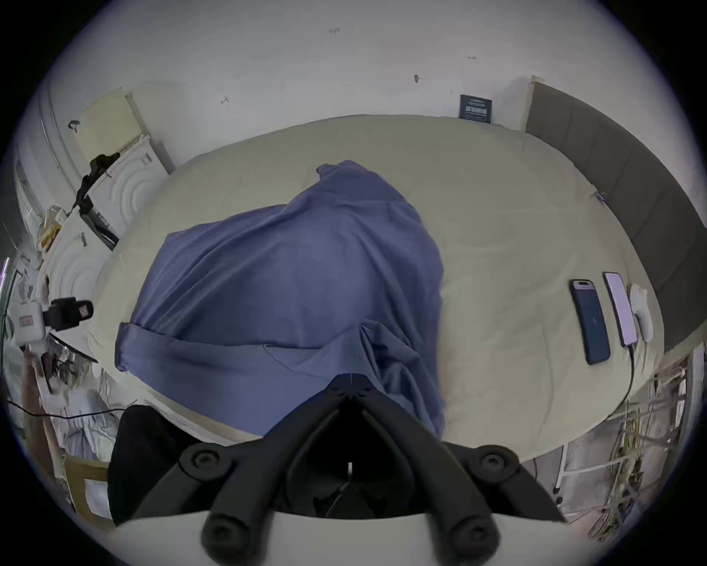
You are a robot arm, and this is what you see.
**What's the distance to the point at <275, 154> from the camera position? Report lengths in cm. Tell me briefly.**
The point at <275, 154> appears at a camera distance of 58.6 cm.

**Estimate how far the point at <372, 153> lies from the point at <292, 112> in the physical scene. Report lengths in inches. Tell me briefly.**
The distance of the point at <292, 112> from the point at <372, 153> is about 27.5 in.

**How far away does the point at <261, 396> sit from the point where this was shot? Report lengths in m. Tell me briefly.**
From where the picture was taken, the point at <261, 396> is about 0.202 m away.

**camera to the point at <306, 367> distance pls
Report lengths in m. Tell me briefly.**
The point at <306, 367> has a depth from the camera of 0.213 m.

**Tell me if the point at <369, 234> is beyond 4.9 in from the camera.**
Yes.

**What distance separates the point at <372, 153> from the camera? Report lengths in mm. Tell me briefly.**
The point at <372, 153> is at a depth of 484 mm.

